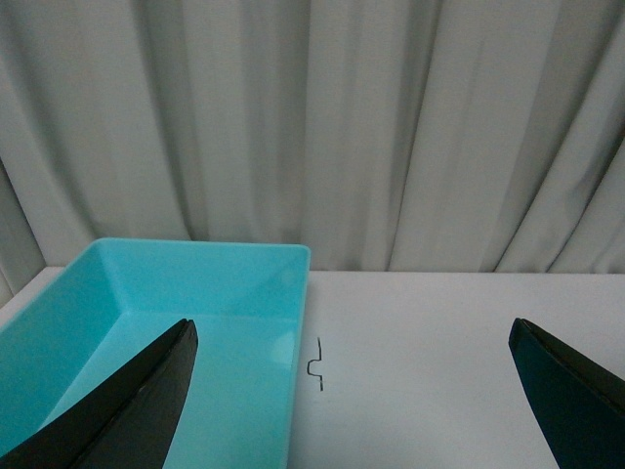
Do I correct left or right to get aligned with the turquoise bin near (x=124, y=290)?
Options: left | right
left
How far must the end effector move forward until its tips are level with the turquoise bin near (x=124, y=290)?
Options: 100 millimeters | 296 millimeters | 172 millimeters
296 millimeters
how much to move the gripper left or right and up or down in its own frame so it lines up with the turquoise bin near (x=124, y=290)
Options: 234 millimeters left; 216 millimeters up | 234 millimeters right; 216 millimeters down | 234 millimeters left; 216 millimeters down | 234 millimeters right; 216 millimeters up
234 millimeters left; 216 millimeters down
